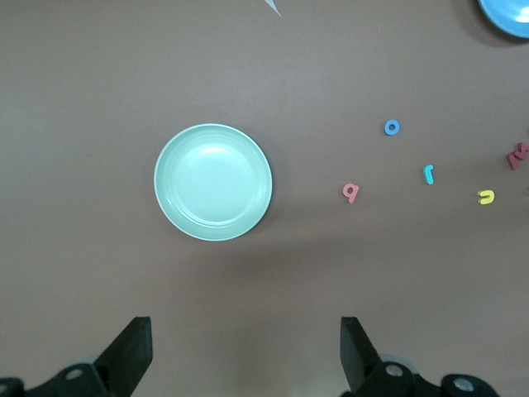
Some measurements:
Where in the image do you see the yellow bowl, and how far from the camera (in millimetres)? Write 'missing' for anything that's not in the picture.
missing
